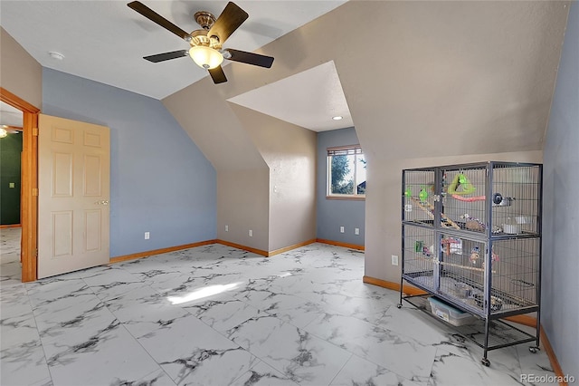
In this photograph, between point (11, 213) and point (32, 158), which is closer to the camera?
point (32, 158)

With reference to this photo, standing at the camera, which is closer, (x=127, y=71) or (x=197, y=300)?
(x=197, y=300)

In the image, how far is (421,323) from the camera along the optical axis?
7.19 ft

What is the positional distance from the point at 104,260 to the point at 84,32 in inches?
116

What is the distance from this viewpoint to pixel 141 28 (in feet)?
7.77

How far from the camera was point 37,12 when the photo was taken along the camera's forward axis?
86.1 inches

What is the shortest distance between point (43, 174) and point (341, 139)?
4.62 m

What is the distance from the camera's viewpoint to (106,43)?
2641 millimetres

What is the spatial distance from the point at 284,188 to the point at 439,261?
9.64ft

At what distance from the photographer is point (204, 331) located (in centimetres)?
206

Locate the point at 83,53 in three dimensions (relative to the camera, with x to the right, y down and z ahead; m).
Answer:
(-2.37, -1.60, 2.86)

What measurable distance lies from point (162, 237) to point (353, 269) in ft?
11.0

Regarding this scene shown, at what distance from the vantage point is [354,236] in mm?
4887

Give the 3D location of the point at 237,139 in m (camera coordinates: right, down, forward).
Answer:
(-0.88, -0.91, 4.18)

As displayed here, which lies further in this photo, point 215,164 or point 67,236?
point 215,164

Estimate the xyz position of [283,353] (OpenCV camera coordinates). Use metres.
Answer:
(-0.04, 1.16, 1.79)

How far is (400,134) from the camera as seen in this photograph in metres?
2.67

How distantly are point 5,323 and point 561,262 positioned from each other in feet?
13.9

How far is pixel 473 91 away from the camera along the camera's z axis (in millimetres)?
2012

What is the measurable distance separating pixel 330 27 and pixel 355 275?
288 centimetres

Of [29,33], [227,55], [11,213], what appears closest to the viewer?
[227,55]

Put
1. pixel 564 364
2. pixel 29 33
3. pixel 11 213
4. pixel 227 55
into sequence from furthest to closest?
pixel 11 213 → pixel 29 33 → pixel 227 55 → pixel 564 364

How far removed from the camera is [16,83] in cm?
268
